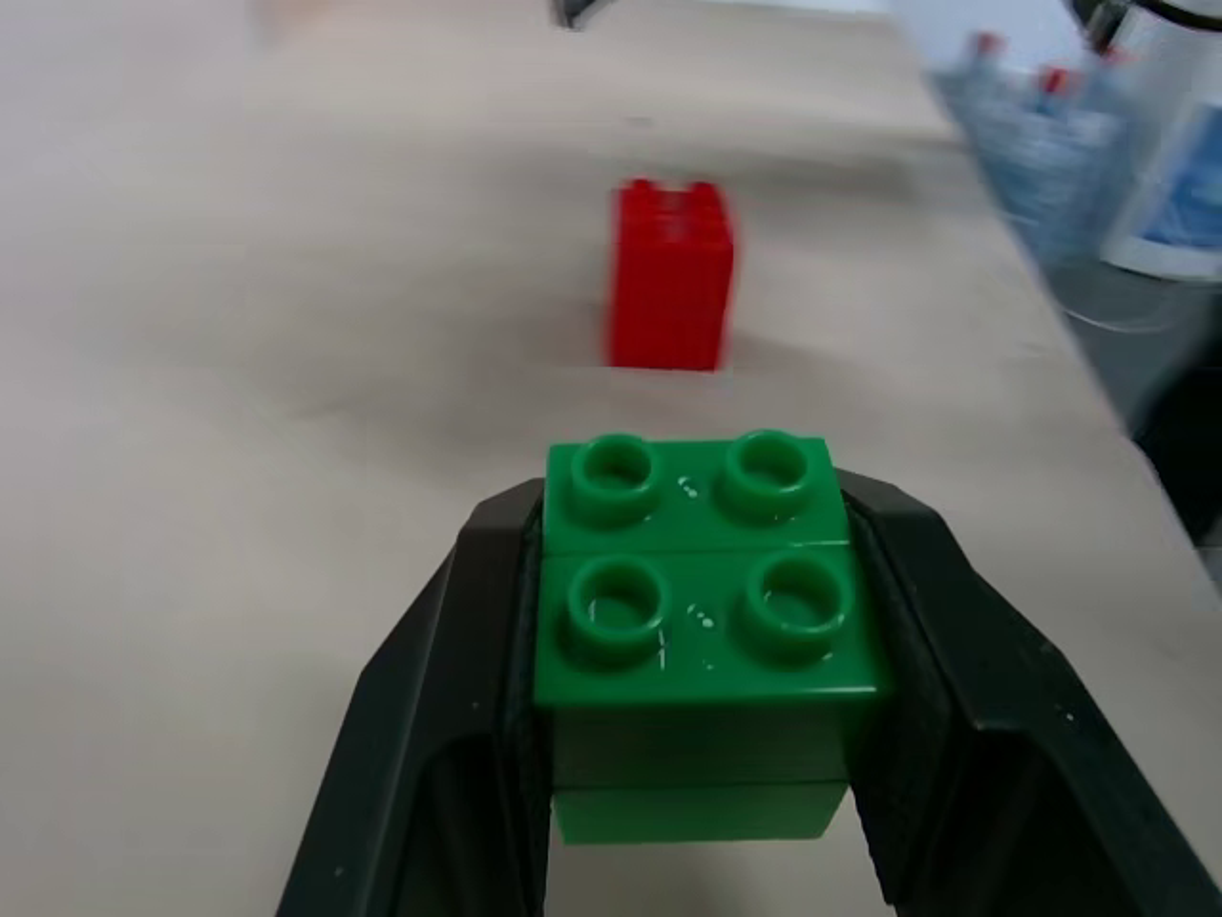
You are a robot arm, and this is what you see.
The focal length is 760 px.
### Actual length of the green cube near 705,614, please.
5 cm

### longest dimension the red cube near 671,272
5 cm

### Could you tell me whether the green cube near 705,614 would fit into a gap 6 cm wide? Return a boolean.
true

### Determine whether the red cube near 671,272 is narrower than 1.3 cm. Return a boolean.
false

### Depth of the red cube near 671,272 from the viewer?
19 cm

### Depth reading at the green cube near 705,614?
7 cm

